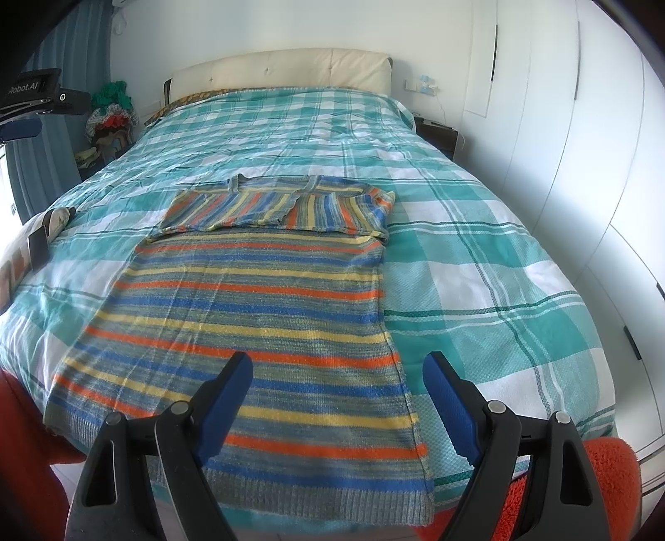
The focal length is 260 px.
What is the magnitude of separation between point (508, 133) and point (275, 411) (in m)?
1.715

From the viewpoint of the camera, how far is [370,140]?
0.786 m

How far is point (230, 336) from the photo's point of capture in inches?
8.48

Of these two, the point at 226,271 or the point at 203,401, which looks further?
the point at 226,271

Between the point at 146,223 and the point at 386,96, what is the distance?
1604 millimetres

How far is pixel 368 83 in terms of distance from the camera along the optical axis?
128.5 cm

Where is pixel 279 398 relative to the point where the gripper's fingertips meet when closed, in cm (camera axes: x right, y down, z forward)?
(-4.5, 4.9, 4.9)

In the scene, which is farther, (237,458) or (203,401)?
(237,458)

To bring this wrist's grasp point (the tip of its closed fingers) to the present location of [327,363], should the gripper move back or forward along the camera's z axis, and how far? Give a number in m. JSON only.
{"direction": "forward", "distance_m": 0.073}

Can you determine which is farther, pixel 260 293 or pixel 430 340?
pixel 260 293

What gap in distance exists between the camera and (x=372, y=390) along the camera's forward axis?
0.612ft

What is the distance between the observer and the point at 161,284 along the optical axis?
25.8cm

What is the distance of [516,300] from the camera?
0.838 ft

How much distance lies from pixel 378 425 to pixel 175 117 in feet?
6.347

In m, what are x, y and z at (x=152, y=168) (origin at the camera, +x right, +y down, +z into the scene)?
(-0.652, -0.413, 0.657)

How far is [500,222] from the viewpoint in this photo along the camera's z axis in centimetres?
36.7

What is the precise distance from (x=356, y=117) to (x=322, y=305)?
1.256m

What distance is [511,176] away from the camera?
1.119m

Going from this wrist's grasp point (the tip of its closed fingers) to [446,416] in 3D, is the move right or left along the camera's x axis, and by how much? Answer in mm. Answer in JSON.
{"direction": "right", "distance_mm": 41}

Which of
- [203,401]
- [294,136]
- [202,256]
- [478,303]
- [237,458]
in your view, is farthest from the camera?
[294,136]

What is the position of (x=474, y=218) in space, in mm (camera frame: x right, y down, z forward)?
(231, -113, 377)

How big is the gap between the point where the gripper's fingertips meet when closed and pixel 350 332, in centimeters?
9.7

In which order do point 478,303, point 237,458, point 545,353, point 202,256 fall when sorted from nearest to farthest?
point 237,458, point 545,353, point 478,303, point 202,256

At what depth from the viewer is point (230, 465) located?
13.6cm

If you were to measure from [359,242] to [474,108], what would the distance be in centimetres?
188.3

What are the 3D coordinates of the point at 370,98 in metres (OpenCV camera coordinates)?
(0.209, -1.154, 1.258)

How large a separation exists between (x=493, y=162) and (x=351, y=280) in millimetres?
1616
